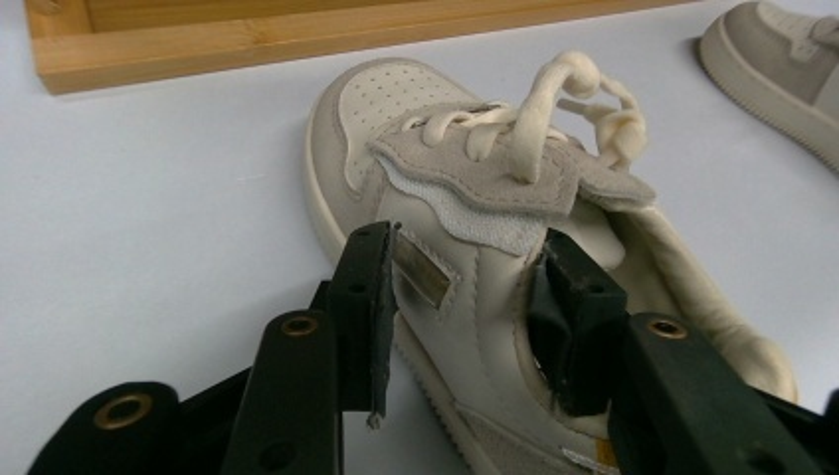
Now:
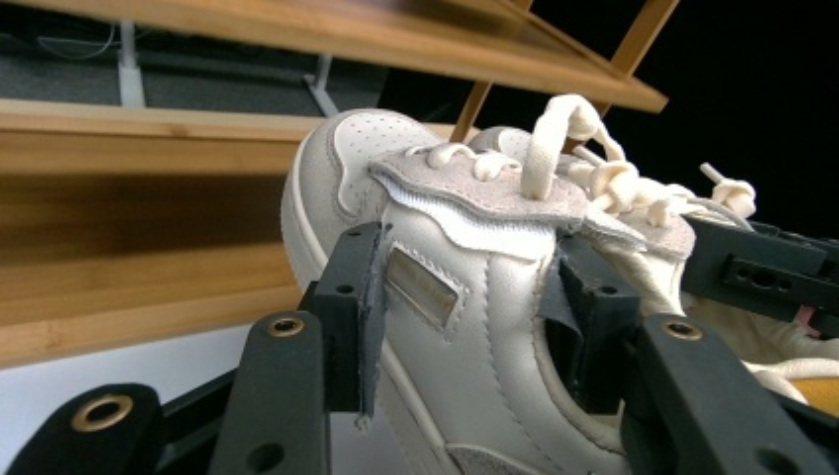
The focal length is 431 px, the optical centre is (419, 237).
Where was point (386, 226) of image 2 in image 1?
moved
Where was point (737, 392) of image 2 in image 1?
on the gripper
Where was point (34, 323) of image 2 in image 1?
[230, 24]
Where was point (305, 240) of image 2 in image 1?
moved
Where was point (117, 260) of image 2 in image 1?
out of view
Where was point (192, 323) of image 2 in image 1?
[391, 29]
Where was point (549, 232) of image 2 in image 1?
moved
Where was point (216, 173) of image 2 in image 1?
out of view
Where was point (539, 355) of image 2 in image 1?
moved
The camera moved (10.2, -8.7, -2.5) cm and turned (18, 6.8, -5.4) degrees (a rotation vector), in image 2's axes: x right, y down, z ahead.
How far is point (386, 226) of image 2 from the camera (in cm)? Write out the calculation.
Same point in image 1: it moved, so can't triangulate
Depth ≈ 10.3 cm
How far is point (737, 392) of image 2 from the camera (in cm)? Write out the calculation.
Same point in image 1: it moves with the camera, so can't triangulate
Depth ≈ 5.5 cm
